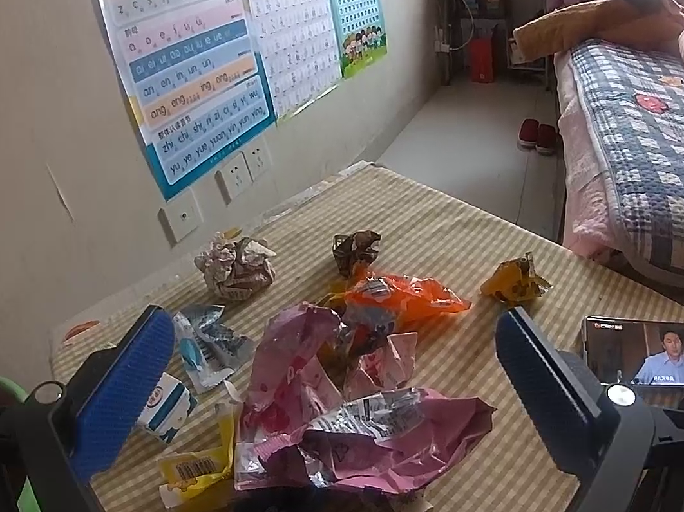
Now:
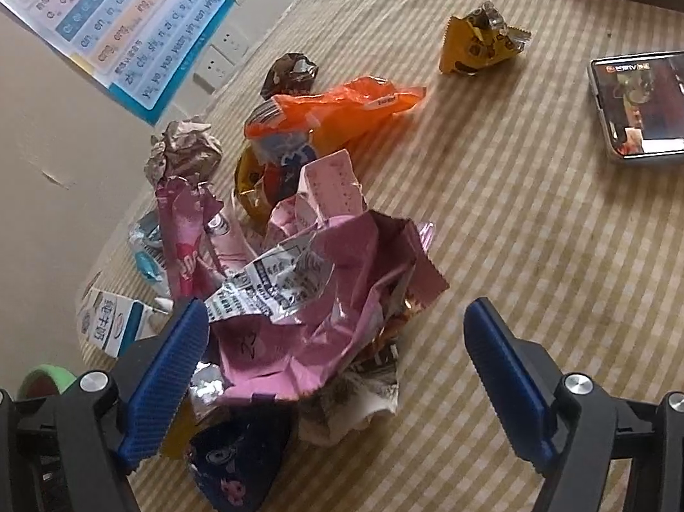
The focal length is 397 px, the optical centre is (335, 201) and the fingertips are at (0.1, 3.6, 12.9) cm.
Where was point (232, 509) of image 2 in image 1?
out of view
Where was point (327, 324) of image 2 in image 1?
[424, 453]
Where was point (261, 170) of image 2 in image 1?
[351, 325]
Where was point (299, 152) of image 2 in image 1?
[386, 324]
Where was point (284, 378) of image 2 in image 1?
[382, 480]
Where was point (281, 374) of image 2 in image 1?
[376, 477]
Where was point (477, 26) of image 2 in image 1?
[522, 272]
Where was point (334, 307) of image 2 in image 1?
[431, 444]
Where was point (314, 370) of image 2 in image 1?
[407, 479]
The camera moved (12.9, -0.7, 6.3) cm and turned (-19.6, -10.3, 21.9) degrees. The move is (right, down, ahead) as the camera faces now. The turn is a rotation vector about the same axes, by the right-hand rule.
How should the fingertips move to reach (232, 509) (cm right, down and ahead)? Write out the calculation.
Same point in image 1: out of view, so can't triangulate
Depth: about 15.7 cm
Right of the camera: about -5.4 cm
Down from the camera: about 16.2 cm
From the fingertips = (right, down, depth) - fingertips = (-5.4, 16.2, 15.7) - (0.1, 3.6, 12.9) = (-5.5, 12.6, 2.8) cm
Is that point where the fingertips would close? no
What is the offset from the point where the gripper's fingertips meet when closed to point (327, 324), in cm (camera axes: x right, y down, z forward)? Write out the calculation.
Same point in image 1: (424, 453)
Lens distortion: too large to triangulate
Depth: about 14.5 cm
Right of the camera: about -0.3 cm
Down from the camera: about 4.7 cm
From the fingertips = (right, down, depth) - fingertips = (-0.3, 4.7, 14.5) - (0.1, 3.6, 12.9) = (-0.4, 1.1, 1.6) cm
Is that point where the fingertips would close? maybe
